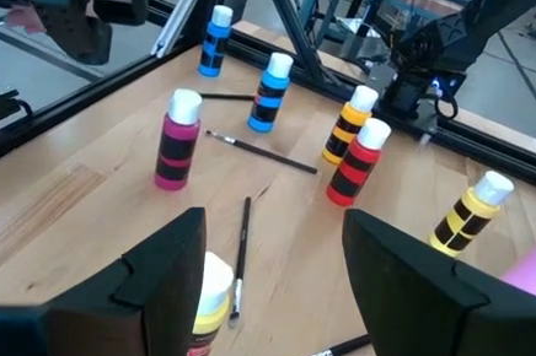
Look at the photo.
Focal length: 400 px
Suppose you stand behind the camera facing the same way. Which shoulder, left or right, is the yellow bottle at (357, 111) farther from?
left

If the pink black-banded bottle at (182, 118) is the target, which direction of camera turn would correct the aim, right or left?
left

If the camera were pointing due south, would the pink black-banded bottle at (182, 118) be west or east of the yellow bottle at (357, 111)?
east

